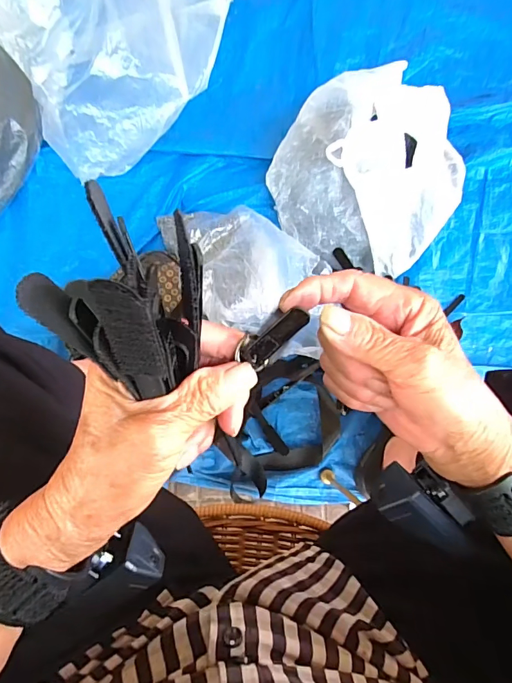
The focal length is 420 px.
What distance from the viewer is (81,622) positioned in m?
0.279

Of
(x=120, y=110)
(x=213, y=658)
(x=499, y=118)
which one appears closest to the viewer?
(x=213, y=658)

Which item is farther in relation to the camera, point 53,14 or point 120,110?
point 120,110

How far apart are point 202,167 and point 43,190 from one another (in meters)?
0.273

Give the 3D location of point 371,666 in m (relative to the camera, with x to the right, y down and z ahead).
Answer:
(0.073, 0.205, 0.262)

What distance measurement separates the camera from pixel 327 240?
0.680 m

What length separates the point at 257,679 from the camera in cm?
22.6

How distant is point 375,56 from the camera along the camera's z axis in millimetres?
737

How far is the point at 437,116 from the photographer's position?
545 mm

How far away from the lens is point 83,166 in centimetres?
65.1

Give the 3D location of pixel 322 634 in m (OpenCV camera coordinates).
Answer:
(0.043, 0.190, 0.270)

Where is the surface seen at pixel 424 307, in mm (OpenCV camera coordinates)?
(92, -18, 226)

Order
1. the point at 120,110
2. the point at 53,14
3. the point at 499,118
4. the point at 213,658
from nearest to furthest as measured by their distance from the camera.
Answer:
the point at 213,658 → the point at 53,14 → the point at 120,110 → the point at 499,118

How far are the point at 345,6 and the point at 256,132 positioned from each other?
0.267 m

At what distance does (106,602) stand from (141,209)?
60.1 cm

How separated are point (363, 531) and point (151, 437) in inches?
10.30

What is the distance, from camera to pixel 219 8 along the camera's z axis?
2.220 ft

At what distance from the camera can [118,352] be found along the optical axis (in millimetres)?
159

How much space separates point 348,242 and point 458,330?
9.43 inches

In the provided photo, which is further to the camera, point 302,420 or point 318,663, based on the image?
point 302,420

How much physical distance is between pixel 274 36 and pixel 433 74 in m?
0.288

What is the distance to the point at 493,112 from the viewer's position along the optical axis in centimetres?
70.5

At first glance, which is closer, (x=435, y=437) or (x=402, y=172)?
(x=435, y=437)
